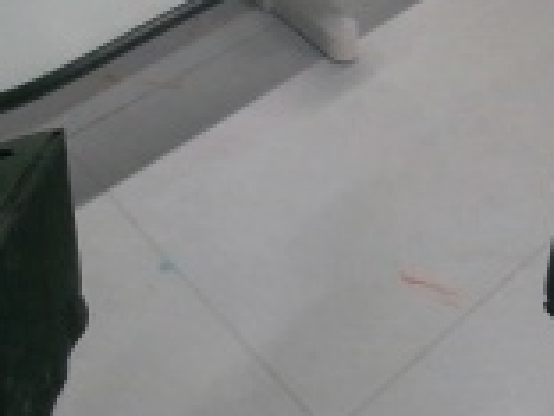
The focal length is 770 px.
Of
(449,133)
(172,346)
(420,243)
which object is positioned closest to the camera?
(172,346)

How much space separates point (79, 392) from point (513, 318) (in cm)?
9.3

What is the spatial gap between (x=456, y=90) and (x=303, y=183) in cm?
5.4

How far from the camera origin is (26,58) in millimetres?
150

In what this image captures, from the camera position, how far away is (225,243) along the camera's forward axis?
0.564 ft

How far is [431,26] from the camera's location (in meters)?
0.221

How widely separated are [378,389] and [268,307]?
2.9 cm

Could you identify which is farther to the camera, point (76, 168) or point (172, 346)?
point (76, 168)

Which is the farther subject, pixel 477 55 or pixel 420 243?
pixel 477 55

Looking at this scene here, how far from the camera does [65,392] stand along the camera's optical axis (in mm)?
148

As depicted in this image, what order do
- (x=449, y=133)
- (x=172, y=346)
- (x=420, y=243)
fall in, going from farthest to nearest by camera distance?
(x=449, y=133)
(x=420, y=243)
(x=172, y=346)

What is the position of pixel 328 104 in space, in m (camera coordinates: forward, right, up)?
(0.199, 0.013, 0.026)

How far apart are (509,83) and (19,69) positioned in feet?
0.421

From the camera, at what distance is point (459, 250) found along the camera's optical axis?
0.582 ft

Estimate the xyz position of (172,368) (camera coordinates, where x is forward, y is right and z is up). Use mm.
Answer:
(153, -21, -32)

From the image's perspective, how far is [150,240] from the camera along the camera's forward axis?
0.559 ft

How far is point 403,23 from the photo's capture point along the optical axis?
22.0cm

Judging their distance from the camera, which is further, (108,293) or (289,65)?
(289,65)

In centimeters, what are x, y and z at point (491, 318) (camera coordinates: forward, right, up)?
(16.8, 4.7, -2.4)

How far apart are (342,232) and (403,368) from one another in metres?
0.035

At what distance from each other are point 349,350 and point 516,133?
7.9cm

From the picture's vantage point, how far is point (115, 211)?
6.84 inches

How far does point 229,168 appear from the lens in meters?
0.184
